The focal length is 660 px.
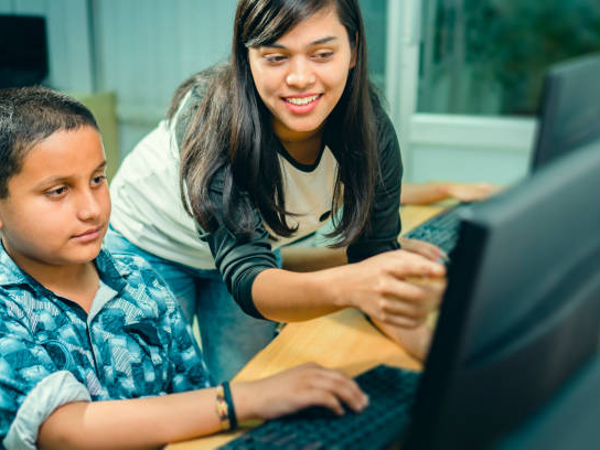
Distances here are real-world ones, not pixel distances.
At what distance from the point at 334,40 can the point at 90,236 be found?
46cm

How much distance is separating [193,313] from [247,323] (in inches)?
4.7

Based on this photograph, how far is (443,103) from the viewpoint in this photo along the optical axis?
2654mm

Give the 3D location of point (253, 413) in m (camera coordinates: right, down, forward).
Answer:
(-0.05, 0.21, 0.75)

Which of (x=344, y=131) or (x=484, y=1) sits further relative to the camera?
(x=484, y=1)

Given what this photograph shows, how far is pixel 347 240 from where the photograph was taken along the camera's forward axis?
1.11 m

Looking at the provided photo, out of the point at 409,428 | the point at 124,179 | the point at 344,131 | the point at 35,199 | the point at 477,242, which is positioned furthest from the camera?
the point at 124,179

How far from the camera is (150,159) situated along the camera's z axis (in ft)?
4.24

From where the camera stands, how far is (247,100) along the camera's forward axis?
1.05 metres

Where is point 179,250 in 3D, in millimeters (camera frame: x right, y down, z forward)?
(-237, 51, 1297)

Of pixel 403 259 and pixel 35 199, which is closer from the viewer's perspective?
pixel 403 259

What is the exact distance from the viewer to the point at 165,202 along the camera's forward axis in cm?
127

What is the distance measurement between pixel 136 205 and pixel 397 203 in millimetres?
523

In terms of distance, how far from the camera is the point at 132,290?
1.01 m

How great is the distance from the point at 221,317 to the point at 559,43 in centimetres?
169

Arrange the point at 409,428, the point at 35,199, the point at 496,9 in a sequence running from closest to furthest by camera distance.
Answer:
the point at 409,428
the point at 35,199
the point at 496,9

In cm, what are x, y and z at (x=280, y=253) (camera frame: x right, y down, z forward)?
(-4, 6, 145)

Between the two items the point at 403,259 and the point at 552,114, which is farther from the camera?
the point at 403,259

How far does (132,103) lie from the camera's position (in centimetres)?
295

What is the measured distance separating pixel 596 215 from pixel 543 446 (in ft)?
0.52

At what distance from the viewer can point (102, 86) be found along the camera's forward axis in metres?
3.00

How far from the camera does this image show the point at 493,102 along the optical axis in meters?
2.64

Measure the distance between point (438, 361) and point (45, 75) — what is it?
287cm
